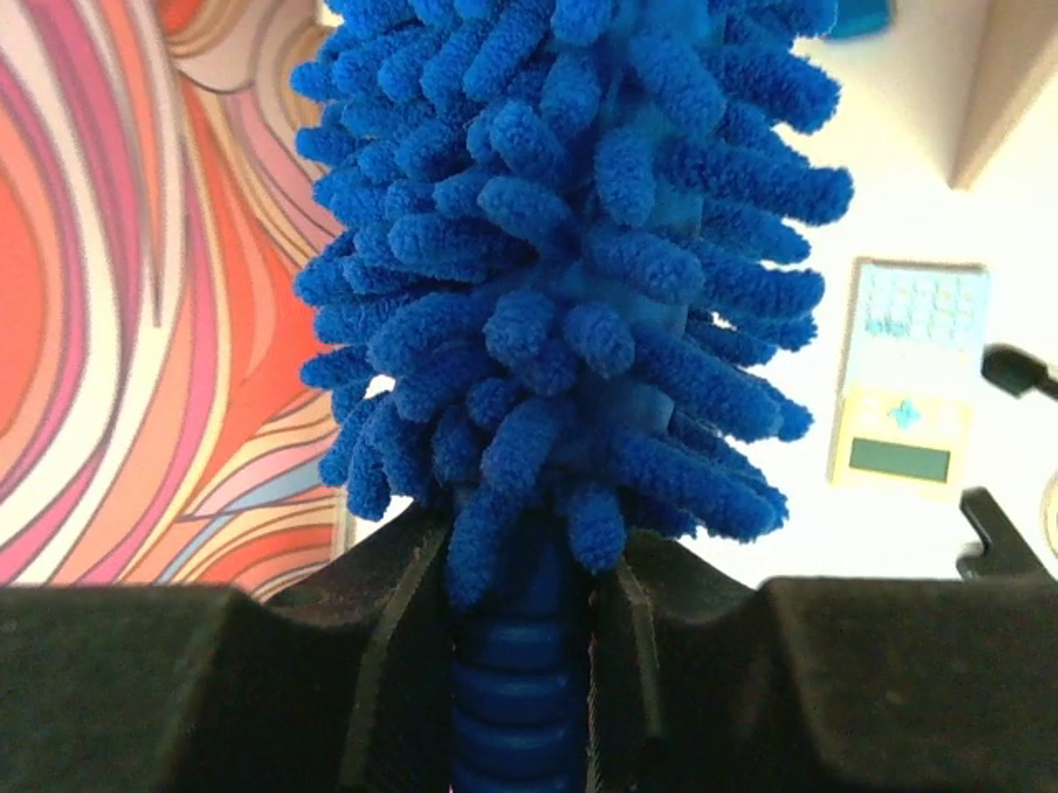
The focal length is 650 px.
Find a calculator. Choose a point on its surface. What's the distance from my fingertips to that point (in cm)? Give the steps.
Where the fingertips would meet: pixel (521, 474), depth ≈ 14.9 cm
Calculator: pixel (916, 326), depth ≈ 43.8 cm
Forward = object depth − fingertip depth = 43.8 − 14.9 = 28.9 cm
Right of the fingertips ≈ 26.5 cm
Down from the fingertips ≈ -6.5 cm
Total distance = √(forward² + right² + down²) = √(28.9² + 26.5² + (-6.5)²) = 39.7 cm
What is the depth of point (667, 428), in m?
0.11
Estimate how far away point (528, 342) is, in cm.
9.3
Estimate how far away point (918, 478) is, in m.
0.43
